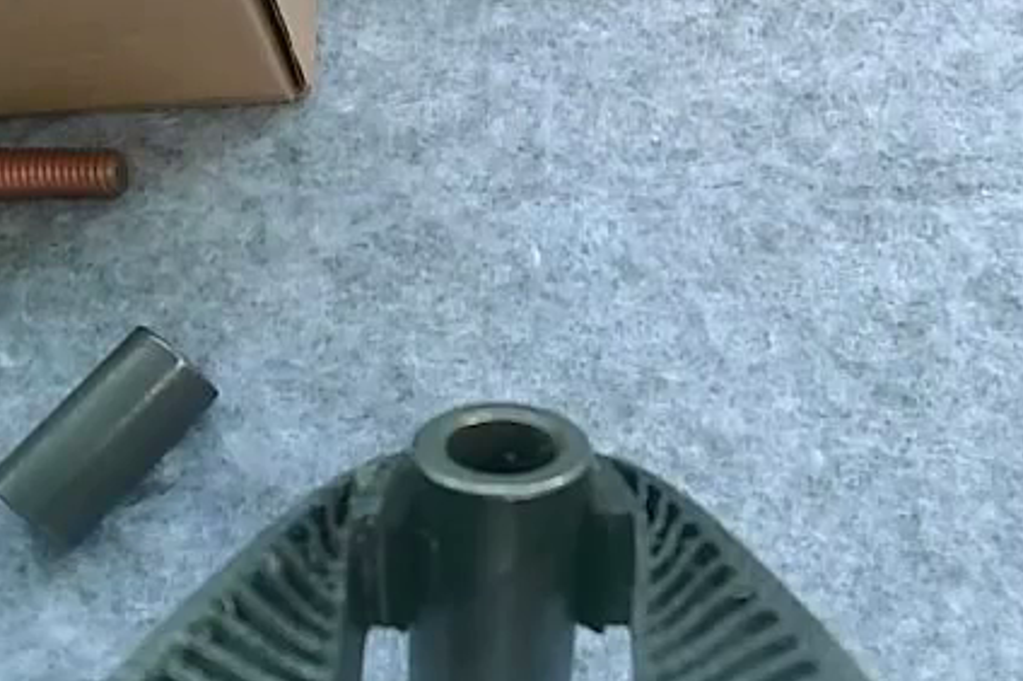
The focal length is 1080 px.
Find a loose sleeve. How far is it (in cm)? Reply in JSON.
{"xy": [104, 431], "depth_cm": 17.8}
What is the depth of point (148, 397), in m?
0.18
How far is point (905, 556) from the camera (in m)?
0.18
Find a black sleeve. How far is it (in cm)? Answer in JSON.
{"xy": [486, 597], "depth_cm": 11.0}
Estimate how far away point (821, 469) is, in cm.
18.9
